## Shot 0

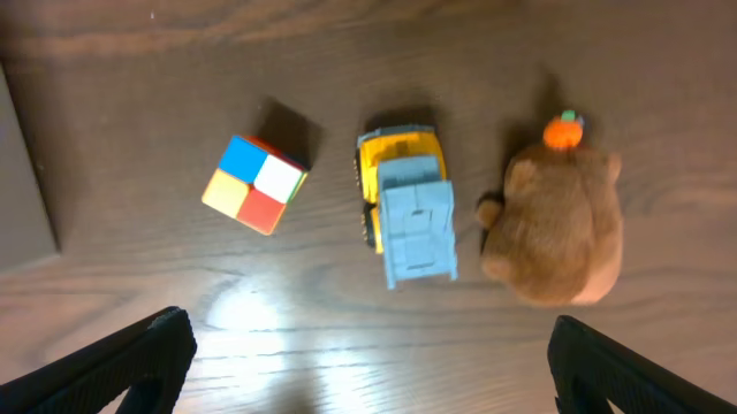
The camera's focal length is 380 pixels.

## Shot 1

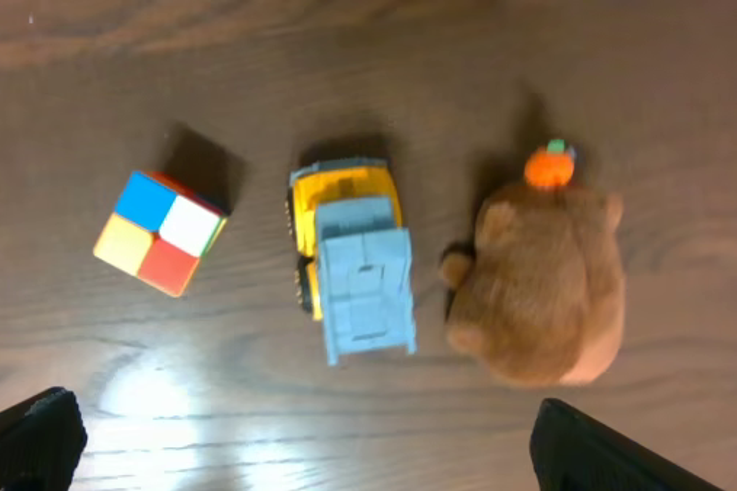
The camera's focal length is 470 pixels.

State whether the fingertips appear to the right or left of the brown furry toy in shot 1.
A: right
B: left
B
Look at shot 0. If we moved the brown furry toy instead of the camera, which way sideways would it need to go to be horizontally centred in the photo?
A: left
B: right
A
